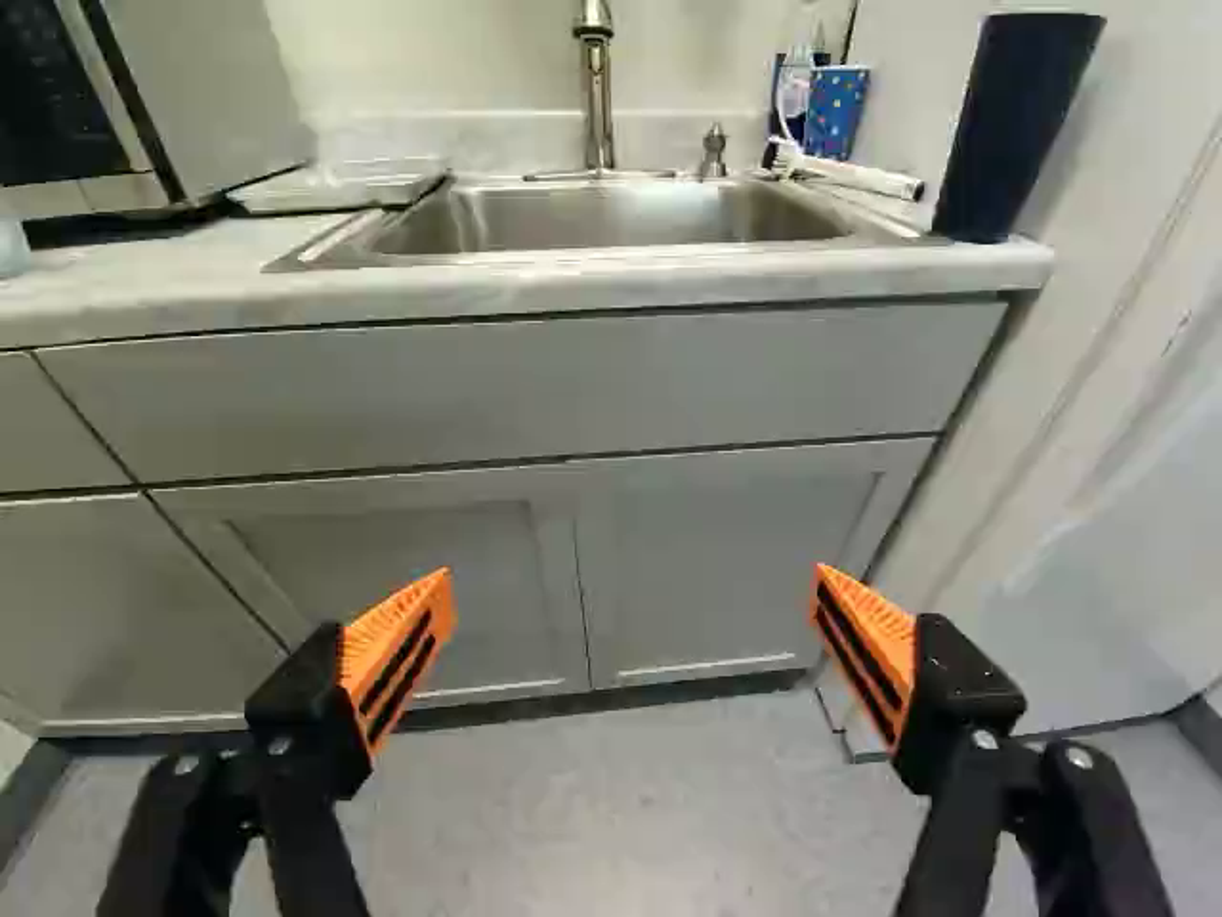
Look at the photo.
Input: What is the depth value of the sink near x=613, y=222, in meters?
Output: That's 0.77m.
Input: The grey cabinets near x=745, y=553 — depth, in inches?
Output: Roughly 26in.
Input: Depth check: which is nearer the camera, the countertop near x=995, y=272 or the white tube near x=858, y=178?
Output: The countertop sits closer.
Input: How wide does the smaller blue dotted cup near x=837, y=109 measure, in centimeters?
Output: Roughly 8cm.
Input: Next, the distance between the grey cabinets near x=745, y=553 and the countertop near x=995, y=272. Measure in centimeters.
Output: Approximately 42cm.
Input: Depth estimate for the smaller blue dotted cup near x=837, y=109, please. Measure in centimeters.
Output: 69cm from the camera.
